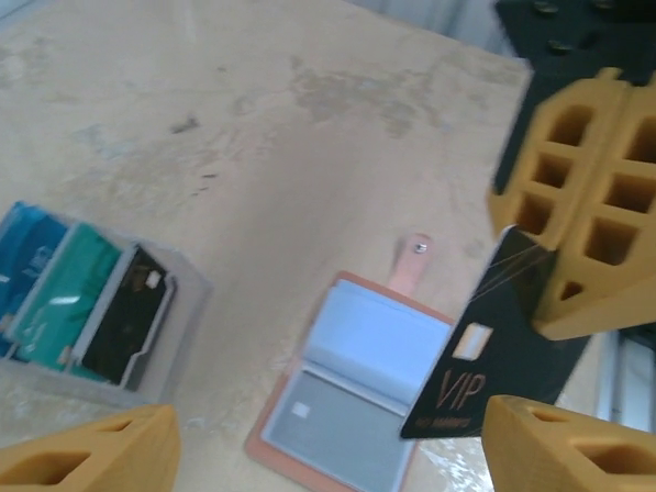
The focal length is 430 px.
Q1. The gripper is over the grey credit card at pixel (334, 427) and must go to the black credit card marked VIP at pixel (487, 353). Which way across the image should it move, right or left?
A. right B. left
A1. A

Q2. Rotate the picture 90 degrees anticlockwise: which edge, bottom or top, is the black credit card marked VIP at pixel (487, 353) now closer to?
A. bottom B. top
A2. B

Q3. Suppose a laser rangefinder on the camera measures both. Which reflection returns sooner, the black credit card marked VIP at pixel (487, 353) or the grey credit card at pixel (334, 427)?
A. the black credit card marked VIP B. the grey credit card
A3. A

